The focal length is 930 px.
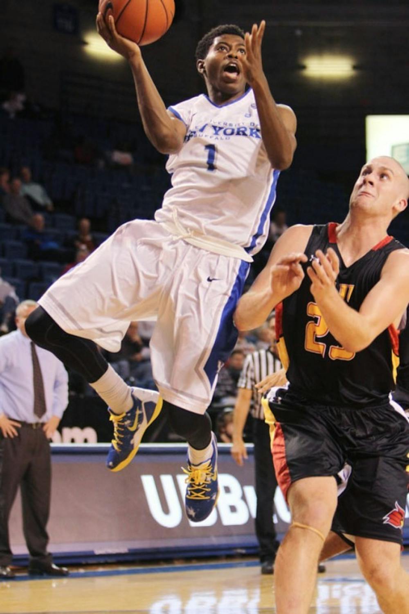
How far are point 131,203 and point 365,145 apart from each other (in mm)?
6151

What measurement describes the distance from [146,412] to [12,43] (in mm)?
15314

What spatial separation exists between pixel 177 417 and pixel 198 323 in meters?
0.45

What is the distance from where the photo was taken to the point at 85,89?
19.5 meters

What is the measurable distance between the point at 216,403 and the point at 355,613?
5311 millimetres

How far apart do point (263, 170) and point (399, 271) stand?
965 mm

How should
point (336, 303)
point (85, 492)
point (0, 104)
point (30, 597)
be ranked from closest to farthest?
point (336, 303) < point (30, 597) < point (85, 492) < point (0, 104)

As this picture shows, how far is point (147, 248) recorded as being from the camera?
4.48 meters

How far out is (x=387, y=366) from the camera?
13.4ft

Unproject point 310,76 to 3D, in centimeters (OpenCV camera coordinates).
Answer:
(237, -516, 2086)

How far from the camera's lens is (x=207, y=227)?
4.46 metres

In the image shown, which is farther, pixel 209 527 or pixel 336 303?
pixel 209 527

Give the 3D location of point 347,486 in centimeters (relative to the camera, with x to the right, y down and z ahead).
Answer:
(61, 77, 402)

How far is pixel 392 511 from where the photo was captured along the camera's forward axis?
387 centimetres

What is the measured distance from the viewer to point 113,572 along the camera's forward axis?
7883mm

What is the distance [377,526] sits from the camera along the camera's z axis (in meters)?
3.85

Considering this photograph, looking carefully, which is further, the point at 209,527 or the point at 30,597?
the point at 209,527

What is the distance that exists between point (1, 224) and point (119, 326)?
9572 mm

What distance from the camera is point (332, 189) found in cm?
2028

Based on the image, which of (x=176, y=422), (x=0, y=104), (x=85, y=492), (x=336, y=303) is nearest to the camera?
(x=336, y=303)

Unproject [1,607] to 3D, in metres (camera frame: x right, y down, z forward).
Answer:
(-1.30, 1.92, 5.96)

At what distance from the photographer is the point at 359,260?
409 cm

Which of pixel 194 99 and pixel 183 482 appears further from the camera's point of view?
pixel 183 482
